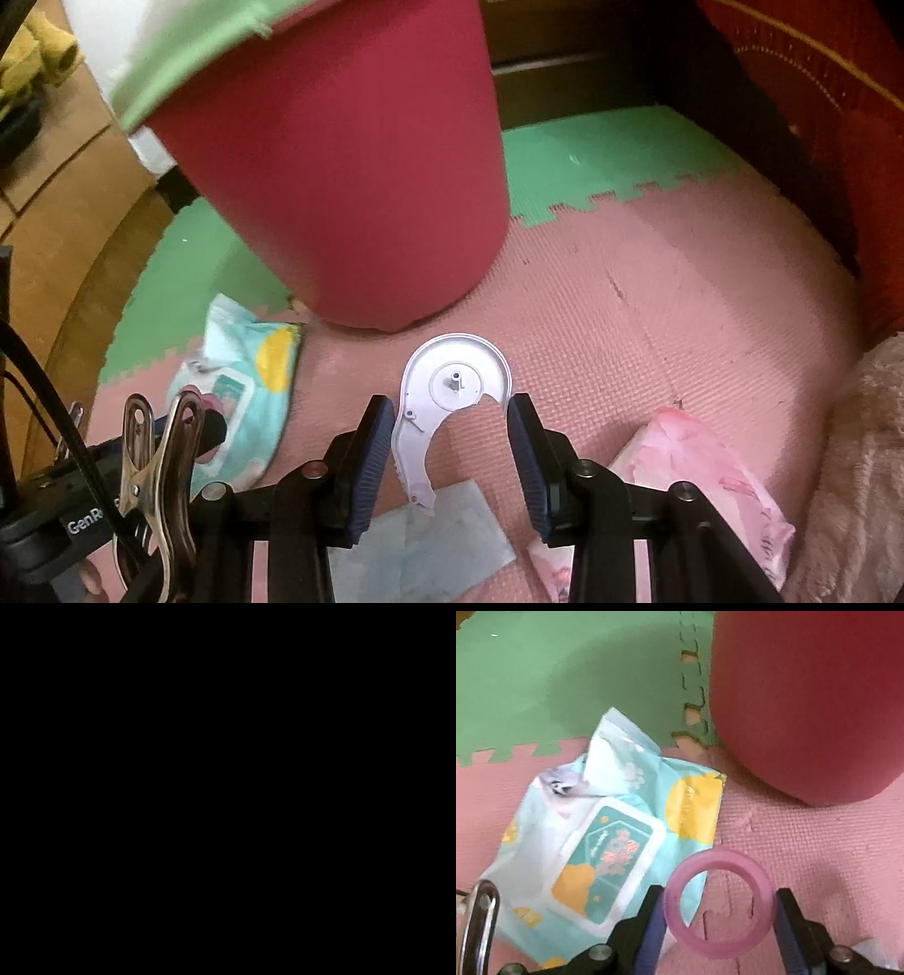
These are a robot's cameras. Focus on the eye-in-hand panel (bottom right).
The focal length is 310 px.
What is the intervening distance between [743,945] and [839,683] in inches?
5.36

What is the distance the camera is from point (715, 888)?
0.718 ft

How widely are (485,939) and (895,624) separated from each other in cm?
18.7

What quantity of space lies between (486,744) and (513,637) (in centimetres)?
27.2

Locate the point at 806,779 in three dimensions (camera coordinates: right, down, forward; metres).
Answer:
(0.093, -0.011, 0.211)

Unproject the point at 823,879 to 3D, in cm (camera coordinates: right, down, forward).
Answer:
(11.6, 6.9, 22.1)

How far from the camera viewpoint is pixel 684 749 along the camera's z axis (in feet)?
0.95

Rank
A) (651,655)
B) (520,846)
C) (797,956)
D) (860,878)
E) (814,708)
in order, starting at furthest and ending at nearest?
(651,655)
(860,878)
(520,846)
(814,708)
(797,956)

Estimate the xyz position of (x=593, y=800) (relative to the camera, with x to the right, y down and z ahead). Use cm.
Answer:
(-6.7, 0.5, 22.9)

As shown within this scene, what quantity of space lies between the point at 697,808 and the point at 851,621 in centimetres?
16.6

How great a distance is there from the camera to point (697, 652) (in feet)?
1.26

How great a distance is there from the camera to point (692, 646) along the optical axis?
0.39 m

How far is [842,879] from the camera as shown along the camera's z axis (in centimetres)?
22.0

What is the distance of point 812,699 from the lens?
156 mm

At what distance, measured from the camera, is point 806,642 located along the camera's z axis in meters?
0.13

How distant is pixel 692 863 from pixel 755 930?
3.9 centimetres

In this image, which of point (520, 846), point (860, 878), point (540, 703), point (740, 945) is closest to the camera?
point (740, 945)

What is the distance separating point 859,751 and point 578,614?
0.52 meters

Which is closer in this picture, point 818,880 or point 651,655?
point 818,880

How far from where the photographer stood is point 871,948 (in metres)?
0.18

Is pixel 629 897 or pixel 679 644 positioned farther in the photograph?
pixel 679 644

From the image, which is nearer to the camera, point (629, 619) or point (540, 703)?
point (540, 703)

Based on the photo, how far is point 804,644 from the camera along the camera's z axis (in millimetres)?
132
